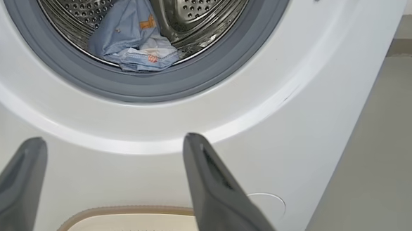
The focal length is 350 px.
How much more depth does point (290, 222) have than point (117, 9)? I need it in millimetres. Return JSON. {"estimate_mm": 105}
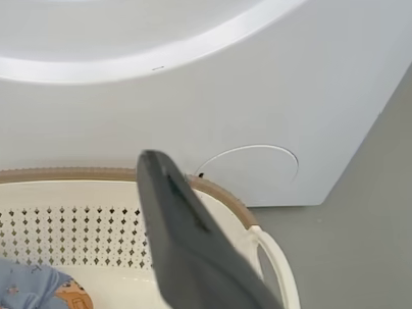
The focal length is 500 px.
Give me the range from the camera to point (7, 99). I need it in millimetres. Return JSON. {"estimate_mm": 395}
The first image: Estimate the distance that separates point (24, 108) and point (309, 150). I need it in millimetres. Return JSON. {"estimate_mm": 397}
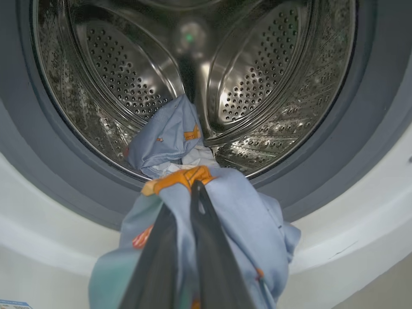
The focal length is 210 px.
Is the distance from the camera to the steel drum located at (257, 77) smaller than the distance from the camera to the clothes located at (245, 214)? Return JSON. {"estimate": false}
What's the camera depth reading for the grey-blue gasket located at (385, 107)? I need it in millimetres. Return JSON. {"estimate_mm": 160}
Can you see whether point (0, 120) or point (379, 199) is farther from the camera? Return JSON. {"estimate": "point (379, 199)"}
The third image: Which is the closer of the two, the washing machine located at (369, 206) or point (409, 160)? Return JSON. {"estimate": "point (409, 160)"}
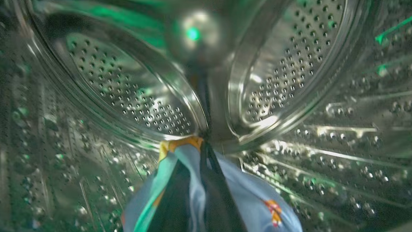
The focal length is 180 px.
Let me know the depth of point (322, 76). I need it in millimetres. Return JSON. {"estimate_mm": 300}
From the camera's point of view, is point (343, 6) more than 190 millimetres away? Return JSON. {"estimate": true}
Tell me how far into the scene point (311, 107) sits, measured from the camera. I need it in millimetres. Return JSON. {"estimate_mm": 319}
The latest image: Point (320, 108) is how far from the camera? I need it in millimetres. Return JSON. {"estimate_mm": 307}
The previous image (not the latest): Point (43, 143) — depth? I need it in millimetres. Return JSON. {"estimate_mm": 165}
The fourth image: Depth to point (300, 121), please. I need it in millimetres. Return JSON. {"estimate_mm": 332}
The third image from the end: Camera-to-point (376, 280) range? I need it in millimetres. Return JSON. {"estimate_mm": 594}
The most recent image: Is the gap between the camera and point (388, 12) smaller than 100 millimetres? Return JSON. {"estimate": false}
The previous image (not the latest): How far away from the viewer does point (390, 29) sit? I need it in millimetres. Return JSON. {"estimate_mm": 140}
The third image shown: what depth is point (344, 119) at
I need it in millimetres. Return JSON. {"estimate_mm": 193}
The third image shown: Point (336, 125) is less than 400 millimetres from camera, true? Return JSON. {"estimate": true}
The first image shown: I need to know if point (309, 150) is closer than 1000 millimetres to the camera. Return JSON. {"estimate": true}
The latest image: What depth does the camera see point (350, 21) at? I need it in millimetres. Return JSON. {"estimate_mm": 247}
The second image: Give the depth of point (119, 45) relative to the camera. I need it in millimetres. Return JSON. {"estimate_mm": 398}
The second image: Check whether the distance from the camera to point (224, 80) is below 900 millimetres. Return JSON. {"estimate": true}
